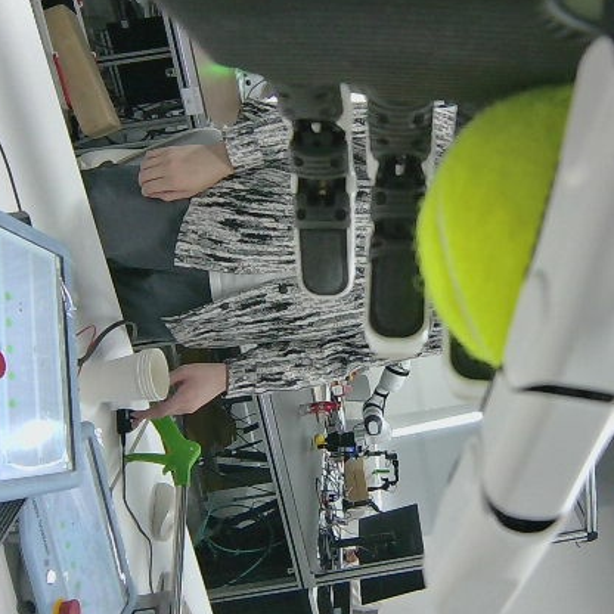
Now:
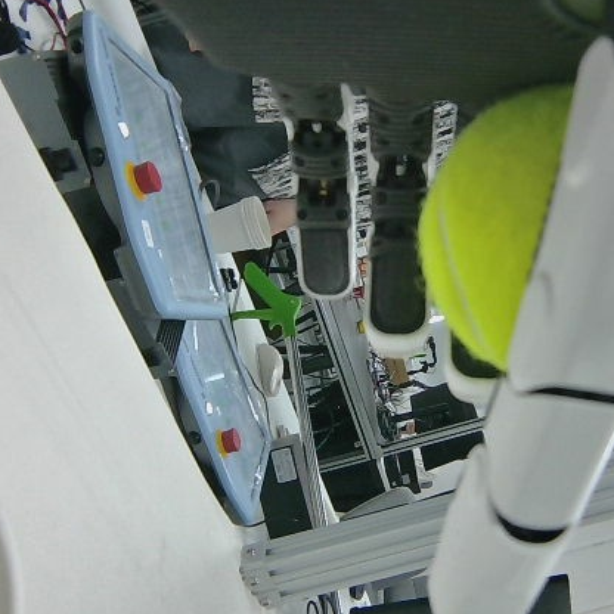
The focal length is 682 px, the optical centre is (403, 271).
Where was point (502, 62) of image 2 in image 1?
on the gripper
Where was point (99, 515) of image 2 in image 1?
out of view
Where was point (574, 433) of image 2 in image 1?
moved
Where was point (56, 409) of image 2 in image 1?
out of view
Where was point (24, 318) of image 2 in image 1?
out of view
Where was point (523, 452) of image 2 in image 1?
moved
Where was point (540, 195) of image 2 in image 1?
moved
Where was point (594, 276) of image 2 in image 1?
moved
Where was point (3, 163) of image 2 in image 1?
out of view
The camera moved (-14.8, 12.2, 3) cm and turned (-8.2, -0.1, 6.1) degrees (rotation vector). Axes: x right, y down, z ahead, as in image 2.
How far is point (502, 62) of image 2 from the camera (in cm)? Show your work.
Match in image 1: it moves with the camera, so can't triangulate
Depth ≈ 8.8 cm
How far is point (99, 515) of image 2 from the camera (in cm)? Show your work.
Match in image 1: out of view, so can't triangulate
Depth ≈ 44.5 cm
